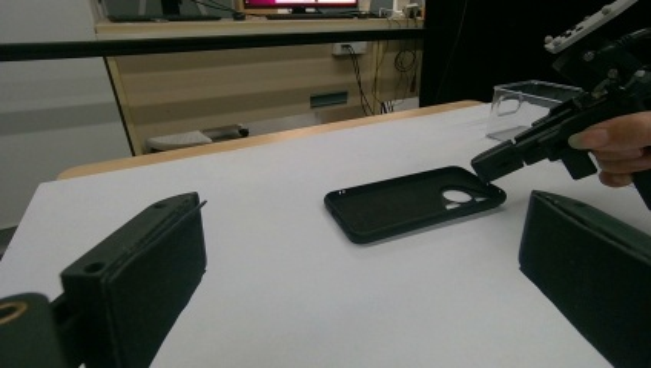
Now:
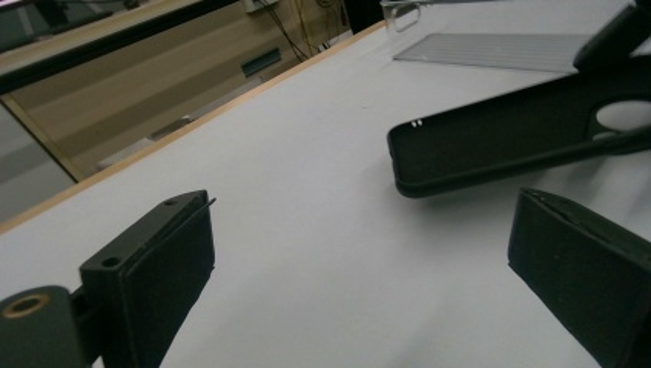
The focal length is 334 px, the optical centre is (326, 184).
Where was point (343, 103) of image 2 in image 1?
[438, 158]
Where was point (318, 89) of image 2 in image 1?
[412, 140]
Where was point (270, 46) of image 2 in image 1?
[342, 89]
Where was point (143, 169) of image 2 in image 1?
[248, 155]
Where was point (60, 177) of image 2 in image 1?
[121, 138]
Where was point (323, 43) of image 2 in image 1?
[387, 101]
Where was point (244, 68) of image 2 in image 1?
[312, 99]
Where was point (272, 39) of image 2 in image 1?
[346, 82]
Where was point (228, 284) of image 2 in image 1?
[341, 271]
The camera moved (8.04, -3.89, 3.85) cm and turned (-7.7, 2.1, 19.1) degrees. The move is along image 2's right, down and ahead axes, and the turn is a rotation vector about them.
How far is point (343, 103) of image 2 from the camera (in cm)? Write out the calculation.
Same point in image 1: (438, 158)
Lens distortion: small
Without the rotation = (438, 158) rotated by (7.7, -2.1, -19.1) degrees = (405, 79)
Disparity in x = 405 - 343 = 62 px
Pixels from centre = 405 - 326 = 79 px
Depth = (focal length × move right - pixels from centre × move ahead) / disparity = (334 × 8.04 - 79 × 3.85) / 62 = (2685.36 - 304.15) / 62 = 2381.21 / 62 = 38.4 cm
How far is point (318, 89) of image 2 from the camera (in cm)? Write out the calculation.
Same point in image 1: (412, 140)
Lens distortion: small
Without the rotation = (412, 140) rotated by (7.7, -2.1, -19.1) degrees = (375, 70)
Disparity in x = 375 - 318 = 57 px
Pixels from centre = 375 - 326 = 49 px
Depth = (focal length × move right - pixels from centre × move ahead) / disparity = (334 × 8.04 - 49 × 3.85) / 57 = (2685.36 - 188.65) / 57 = 2496.71 / 57 = 43.8 cm
